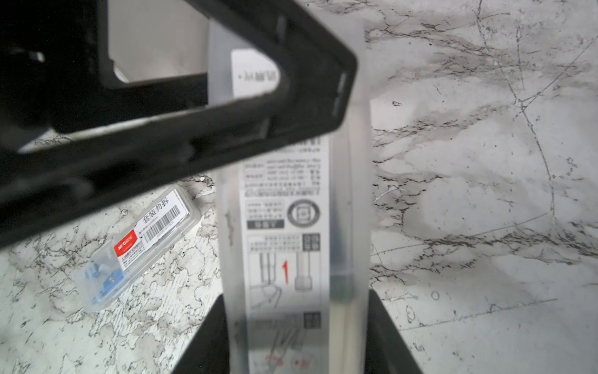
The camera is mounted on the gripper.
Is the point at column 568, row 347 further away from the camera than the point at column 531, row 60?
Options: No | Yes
No
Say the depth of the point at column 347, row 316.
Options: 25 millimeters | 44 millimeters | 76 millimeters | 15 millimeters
76 millimeters
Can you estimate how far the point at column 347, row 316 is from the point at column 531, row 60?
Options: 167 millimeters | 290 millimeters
290 millimeters
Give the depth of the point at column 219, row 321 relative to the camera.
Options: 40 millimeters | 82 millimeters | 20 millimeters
82 millimeters
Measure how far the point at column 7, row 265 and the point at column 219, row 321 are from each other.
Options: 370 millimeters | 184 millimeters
370 millimeters
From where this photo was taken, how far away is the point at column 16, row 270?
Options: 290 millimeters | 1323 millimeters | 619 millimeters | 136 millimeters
290 millimeters
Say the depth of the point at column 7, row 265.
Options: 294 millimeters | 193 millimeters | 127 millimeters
294 millimeters
